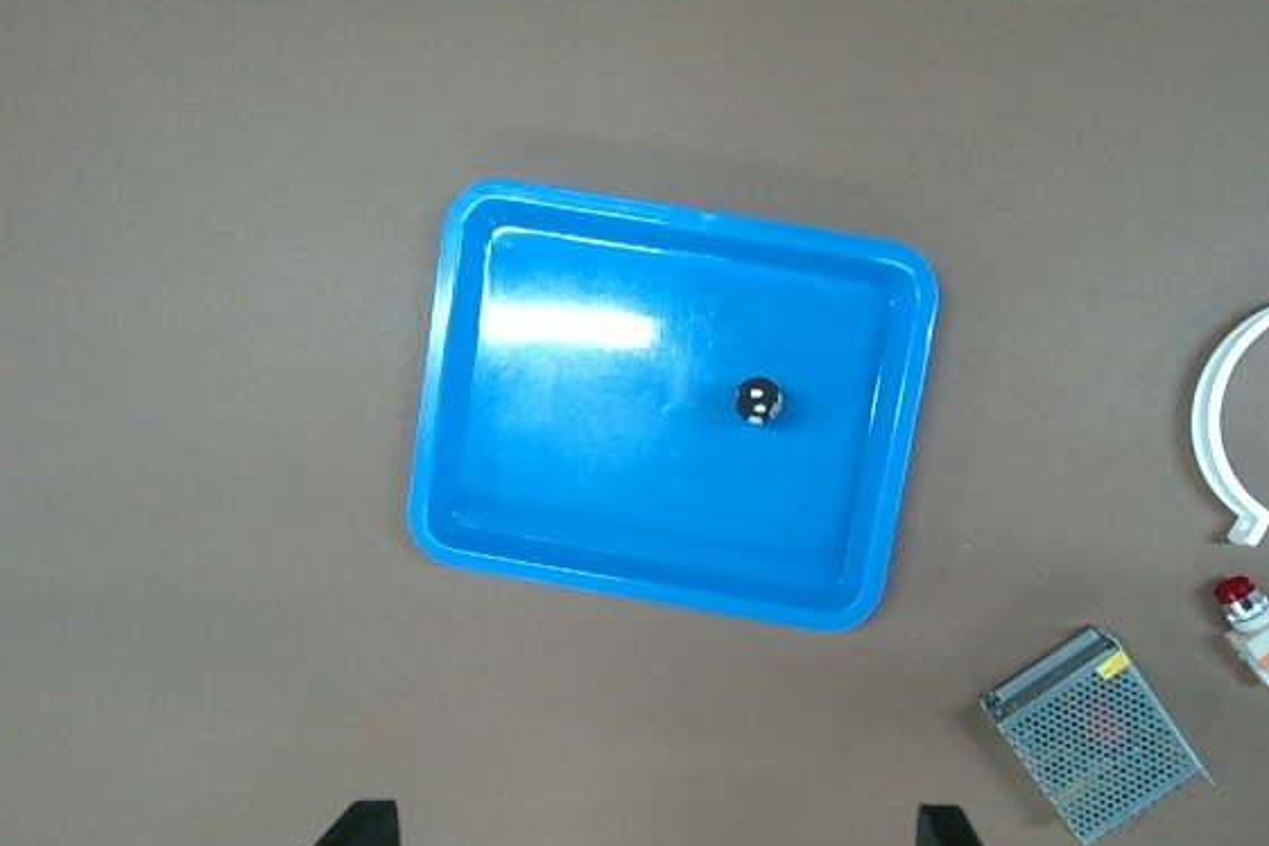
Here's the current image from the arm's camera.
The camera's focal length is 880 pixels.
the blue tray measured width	33.1 centimeters
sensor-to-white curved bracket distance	59.3 centimeters
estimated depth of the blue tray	62.7 centimeters
